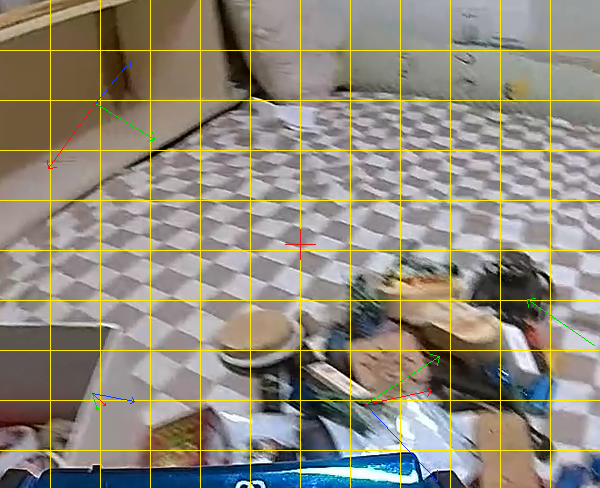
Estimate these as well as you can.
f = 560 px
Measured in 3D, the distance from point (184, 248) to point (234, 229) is 7.1cm.
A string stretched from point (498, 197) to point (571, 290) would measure 22.2cm.
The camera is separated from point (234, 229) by 71.7cm.
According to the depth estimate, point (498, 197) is 76.0cm from the camera.
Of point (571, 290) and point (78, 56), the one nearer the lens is point (571, 290).
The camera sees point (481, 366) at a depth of 45.5cm.
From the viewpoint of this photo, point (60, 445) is 36.8cm away.
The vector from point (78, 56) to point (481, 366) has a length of 98.3cm.
